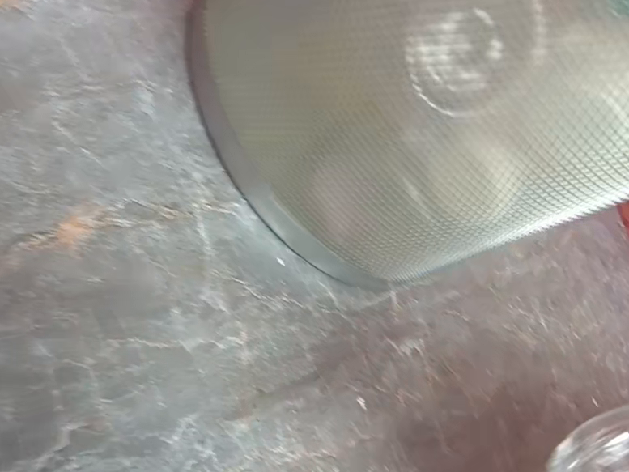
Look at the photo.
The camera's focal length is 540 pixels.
Find the distance between the surface at (296, 55) and the camera. Reply in plain English.
=> I'd say 9.5 inches.
Find the distance between the surface at (611, 276) and the camera. Reply in plain English.
=> I'd say 25.0 inches.
Find the distance between the surface at (40, 379) and the camera. Reply in plain English.
=> I'd say 6.9 inches.
Find the distance between the surface at (620, 281) and the camera. Reply in plain English.
=> I'd say 25.3 inches.
Find the distance between the surface at (456, 325) and the camera. Reply in plain English.
=> I'd say 14.8 inches.
Find the distance between the surface at (229, 279) and the camera. Reply in plain English.
=> I'd say 9.9 inches.
Estimate the camera's range to the surface at (554, 250). Reply in plain English.
=> Its depth is about 21.7 inches.
